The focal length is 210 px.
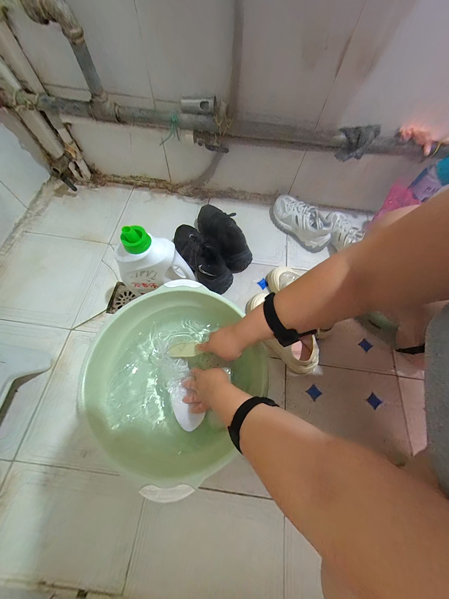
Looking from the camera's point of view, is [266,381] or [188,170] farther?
[188,170]

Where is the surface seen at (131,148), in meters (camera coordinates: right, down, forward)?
(-0.305, -0.494, 0.689)

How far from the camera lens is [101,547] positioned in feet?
1.347

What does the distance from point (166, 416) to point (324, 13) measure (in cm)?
83.9

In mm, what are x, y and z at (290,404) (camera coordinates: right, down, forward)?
(169, 267, 537)

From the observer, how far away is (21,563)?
39.4 cm

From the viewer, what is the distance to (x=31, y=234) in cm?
70.2

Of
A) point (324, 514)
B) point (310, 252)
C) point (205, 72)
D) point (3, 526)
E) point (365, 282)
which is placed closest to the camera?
point (324, 514)

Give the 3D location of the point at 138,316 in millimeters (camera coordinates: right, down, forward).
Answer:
(-204, 41, 497)

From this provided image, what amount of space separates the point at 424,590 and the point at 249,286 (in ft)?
1.959

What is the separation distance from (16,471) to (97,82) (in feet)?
2.997

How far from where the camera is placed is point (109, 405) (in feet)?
1.455

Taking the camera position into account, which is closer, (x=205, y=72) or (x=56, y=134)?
(x=205, y=72)

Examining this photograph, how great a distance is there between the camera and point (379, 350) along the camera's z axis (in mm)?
601

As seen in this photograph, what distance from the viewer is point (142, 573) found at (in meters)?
0.400

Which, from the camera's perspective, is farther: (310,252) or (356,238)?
(310,252)

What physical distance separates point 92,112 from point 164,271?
501 mm

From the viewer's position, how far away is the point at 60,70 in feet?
1.804

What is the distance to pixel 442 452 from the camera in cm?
19.1

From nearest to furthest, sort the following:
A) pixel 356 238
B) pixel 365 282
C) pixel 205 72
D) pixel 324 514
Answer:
pixel 324 514, pixel 365 282, pixel 205 72, pixel 356 238

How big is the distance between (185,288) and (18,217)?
67.8cm

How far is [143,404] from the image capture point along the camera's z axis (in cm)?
49.6

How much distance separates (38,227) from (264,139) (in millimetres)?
785
